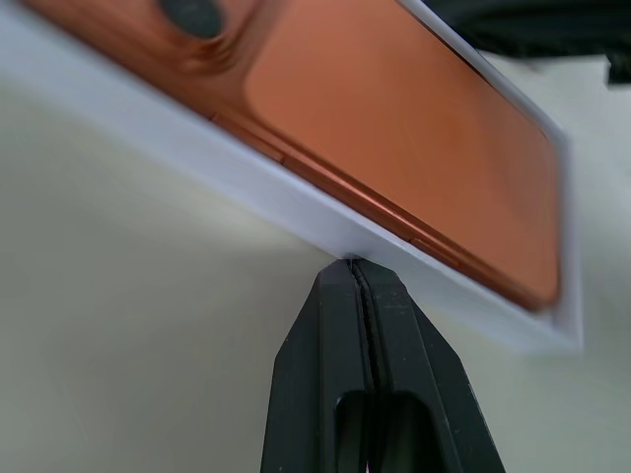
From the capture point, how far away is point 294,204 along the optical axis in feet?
0.290

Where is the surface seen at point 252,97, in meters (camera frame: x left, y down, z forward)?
(0.013, -0.029, 0.080)

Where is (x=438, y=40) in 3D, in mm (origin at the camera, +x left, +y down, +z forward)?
(-40, -65, 126)

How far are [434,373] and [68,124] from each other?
86 millimetres

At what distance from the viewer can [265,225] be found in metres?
0.097

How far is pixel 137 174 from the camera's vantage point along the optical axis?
0.282 ft

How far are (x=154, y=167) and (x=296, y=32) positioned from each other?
4.6 cm

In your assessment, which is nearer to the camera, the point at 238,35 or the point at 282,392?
the point at 282,392

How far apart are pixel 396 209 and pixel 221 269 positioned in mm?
43

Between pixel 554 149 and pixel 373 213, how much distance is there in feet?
0.346

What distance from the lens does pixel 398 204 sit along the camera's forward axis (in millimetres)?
92

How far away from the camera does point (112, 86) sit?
0.072m

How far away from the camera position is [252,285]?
93mm

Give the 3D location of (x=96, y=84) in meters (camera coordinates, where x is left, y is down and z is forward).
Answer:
(0.042, -0.029, 0.073)

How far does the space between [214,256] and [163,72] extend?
4.0 centimetres

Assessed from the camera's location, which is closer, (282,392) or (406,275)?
(282,392)

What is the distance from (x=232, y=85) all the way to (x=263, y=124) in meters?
0.010

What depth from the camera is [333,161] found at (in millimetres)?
86

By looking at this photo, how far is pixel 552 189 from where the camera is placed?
0.466 feet

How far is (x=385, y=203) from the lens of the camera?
90 mm
